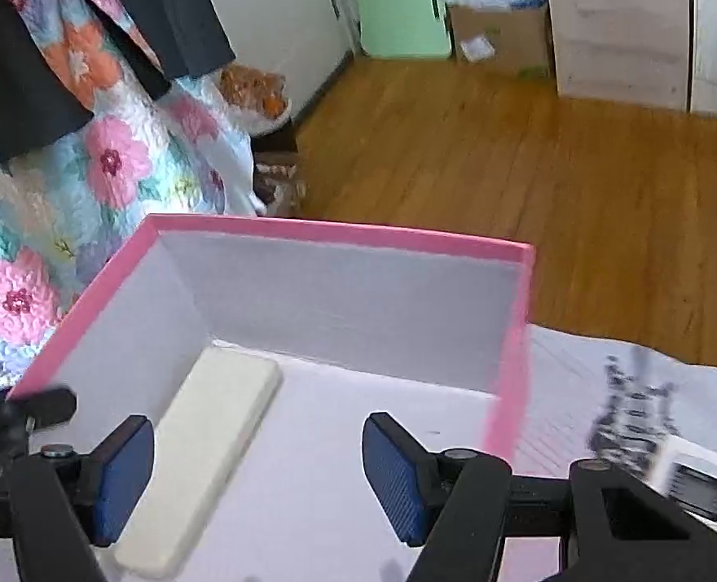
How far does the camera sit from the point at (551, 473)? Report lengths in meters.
Approximately 0.28m.
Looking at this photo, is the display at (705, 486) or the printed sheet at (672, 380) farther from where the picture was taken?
The printed sheet, it's more distant.
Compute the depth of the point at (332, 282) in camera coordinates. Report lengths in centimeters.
The point at (332, 282) sits about 30cm away.
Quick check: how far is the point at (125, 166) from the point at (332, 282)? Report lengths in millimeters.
I get 864mm.
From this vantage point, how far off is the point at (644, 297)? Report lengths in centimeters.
About 125cm.
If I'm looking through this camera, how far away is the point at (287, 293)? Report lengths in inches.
Roughly 12in.
